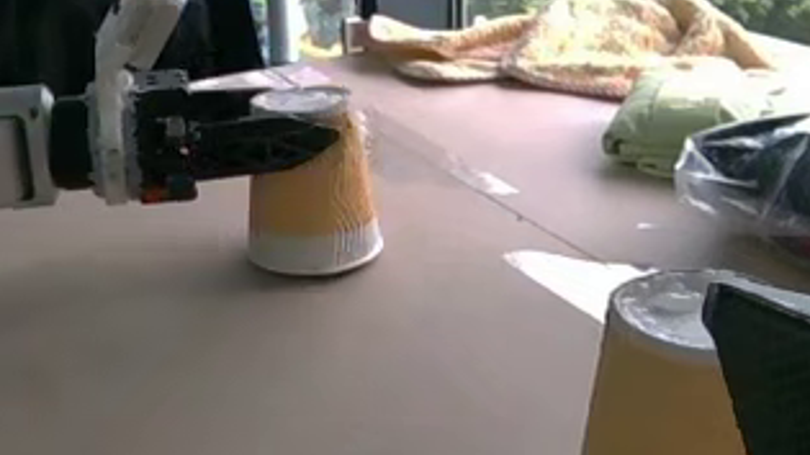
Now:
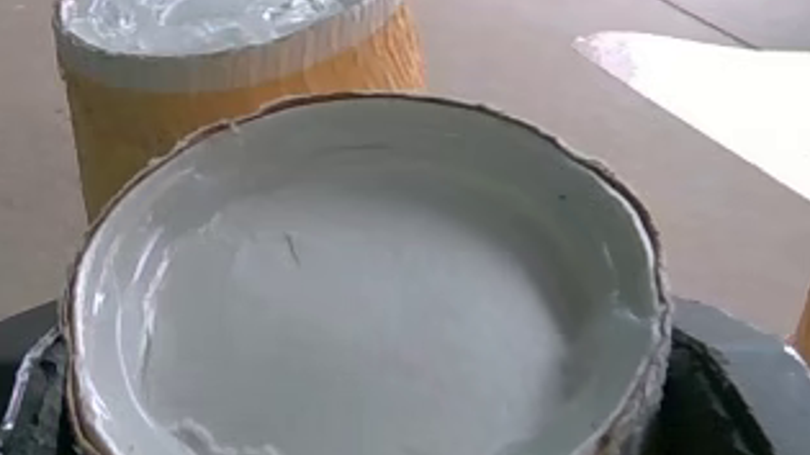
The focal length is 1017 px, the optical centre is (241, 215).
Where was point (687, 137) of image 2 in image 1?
[567, 307]
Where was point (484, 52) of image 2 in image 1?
[454, 260]
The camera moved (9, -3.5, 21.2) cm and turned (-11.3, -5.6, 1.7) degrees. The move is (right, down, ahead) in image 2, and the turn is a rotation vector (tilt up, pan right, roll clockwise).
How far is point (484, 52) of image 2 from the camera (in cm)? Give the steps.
Match in image 1: (454, 260)
Lens distortion: small
Corrected for the turn = (454, 260) rotated by (11.3, 5.6, -1.7) degrees = (562, 48)
Parallax in x = 562 - 484 = 78 px
Pixels from centre = 562 - 241 = 321 px
Depth = (focal length * move right - pixels from centre * move ahead) / parallax = (1017 * 9 - 321 * 21.2) / 78 = (9153 - 6805.2) / 78 = 2347.8 / 78 = 30.1 cm
